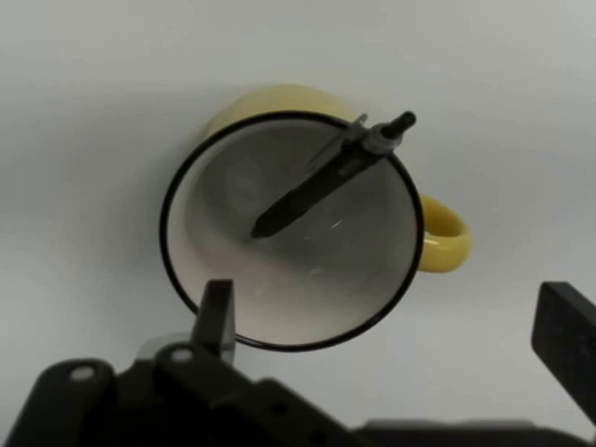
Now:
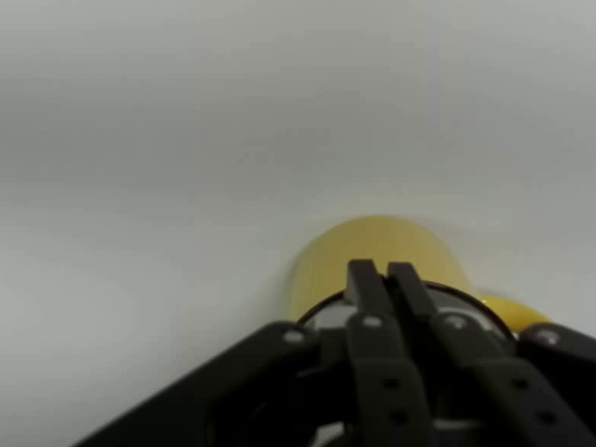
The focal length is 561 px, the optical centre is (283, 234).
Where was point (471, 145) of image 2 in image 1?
[406, 27]
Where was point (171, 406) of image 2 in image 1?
on the gripper
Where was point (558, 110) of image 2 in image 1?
[496, 5]
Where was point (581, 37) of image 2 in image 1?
out of view
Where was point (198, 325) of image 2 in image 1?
[94, 187]
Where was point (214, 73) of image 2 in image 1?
out of view
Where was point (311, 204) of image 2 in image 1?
[233, 66]
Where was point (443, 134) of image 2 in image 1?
[380, 10]
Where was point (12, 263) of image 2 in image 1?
out of view
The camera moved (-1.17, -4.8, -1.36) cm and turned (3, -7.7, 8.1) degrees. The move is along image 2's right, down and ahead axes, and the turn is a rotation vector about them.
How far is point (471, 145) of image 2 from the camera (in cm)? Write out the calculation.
In image 1: (406, 27)
Lens distortion: small
Corrected for the turn = (406, 27) rotated by (-3, 7.7, -8.1) degrees = (455, 32)
Parallax in y = 32 - 145 = -113 px
Pixels from centre = 32 - 234 = -202 px
Depth = (focal length * move down - pixels from centre * move ahead) / parallax = (561 * (-4.8) - (-202) * (-1.36)) / (-113) = (-2692.8 - 274.72) / (-113) = -2967.52 / (-113) = 26.3 cm
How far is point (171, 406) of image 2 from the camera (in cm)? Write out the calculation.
In image 1: it moves with the camera, so can't triangulate
Estimated depth: about 9.8 cm
